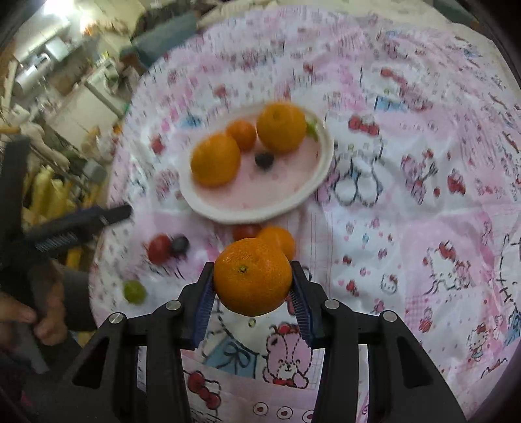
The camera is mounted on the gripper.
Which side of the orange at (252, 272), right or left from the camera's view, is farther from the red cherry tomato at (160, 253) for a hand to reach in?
Right
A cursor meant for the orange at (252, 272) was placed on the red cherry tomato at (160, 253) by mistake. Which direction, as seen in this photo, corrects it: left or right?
Right
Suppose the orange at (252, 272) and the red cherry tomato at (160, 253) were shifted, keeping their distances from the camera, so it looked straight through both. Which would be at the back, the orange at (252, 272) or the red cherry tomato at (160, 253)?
The red cherry tomato
